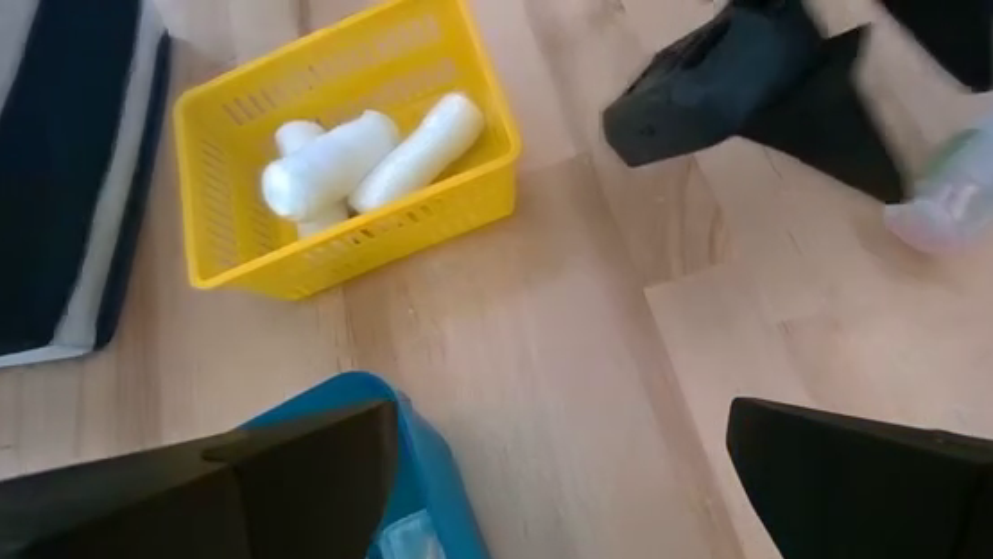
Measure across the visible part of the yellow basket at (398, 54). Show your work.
Actual span: about 11.4 cm
Edge pixels: (289, 45), (378, 266)
Span in the image = sqrt((378 - 289)^2 + (266 - 45)^2) = 238 px
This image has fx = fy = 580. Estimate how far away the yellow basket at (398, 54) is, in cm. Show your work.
Depth = focal length * actual span / span in the image = 580 * 11.4 / 238 = 27.8 cm
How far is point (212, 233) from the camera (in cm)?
26.3
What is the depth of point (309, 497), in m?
0.077
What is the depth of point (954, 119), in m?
0.254
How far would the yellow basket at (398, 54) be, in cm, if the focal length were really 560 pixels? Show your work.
Depth = focal length * actual span / span in the image = 560 * 11.4 / 238 = 26.8 cm
